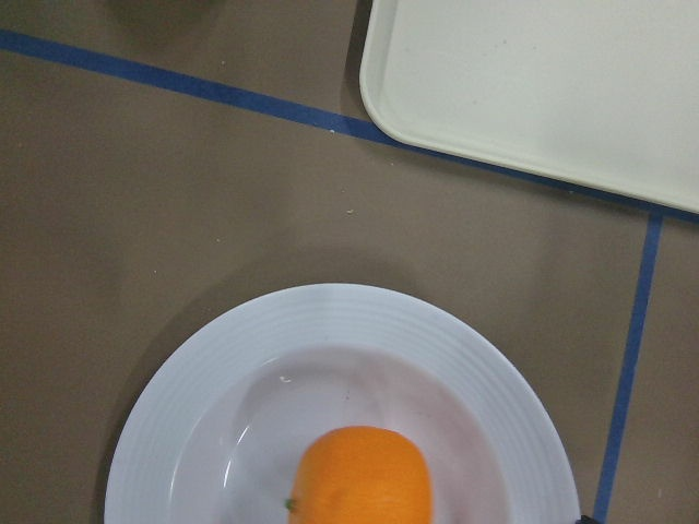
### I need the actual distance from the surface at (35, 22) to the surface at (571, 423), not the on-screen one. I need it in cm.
Around 37.7 cm, point to point.

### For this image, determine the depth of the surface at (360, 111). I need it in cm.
28.7 cm.

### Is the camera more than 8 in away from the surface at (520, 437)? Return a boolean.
true

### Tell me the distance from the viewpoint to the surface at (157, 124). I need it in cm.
26.9 cm from the camera.

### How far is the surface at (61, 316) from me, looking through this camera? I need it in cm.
26.3 cm from the camera.

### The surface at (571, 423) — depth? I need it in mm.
315 mm, roughly.

